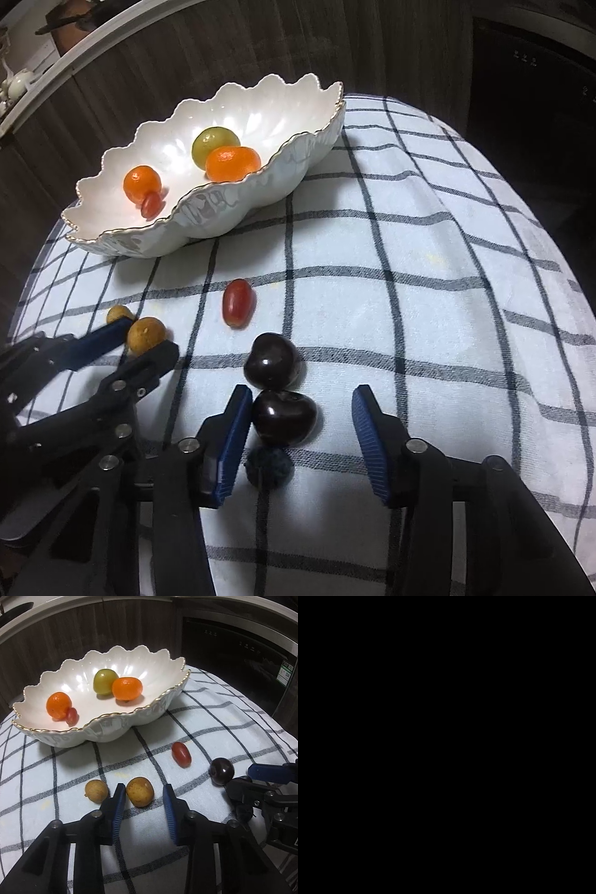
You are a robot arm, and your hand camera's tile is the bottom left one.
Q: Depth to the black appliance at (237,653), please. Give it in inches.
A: 15.2 in
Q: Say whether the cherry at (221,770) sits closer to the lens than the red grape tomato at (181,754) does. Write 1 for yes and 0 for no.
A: 1
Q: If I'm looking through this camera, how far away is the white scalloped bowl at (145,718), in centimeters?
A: 13.8 cm
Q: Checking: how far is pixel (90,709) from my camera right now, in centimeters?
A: 20.8 cm
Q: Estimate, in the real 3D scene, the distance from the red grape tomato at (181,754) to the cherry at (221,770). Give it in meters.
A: 0.045 m
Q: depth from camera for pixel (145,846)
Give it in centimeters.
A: 9.7 cm
